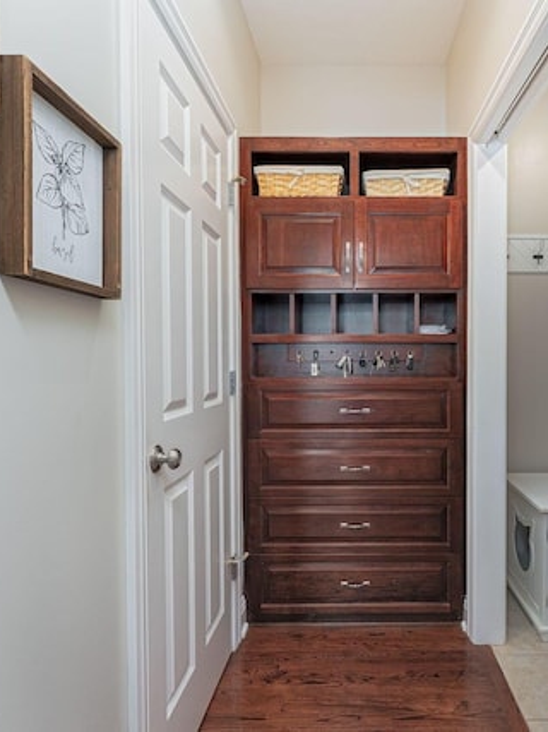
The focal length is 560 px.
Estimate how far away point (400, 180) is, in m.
2.453
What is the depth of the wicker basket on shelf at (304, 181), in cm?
243.8
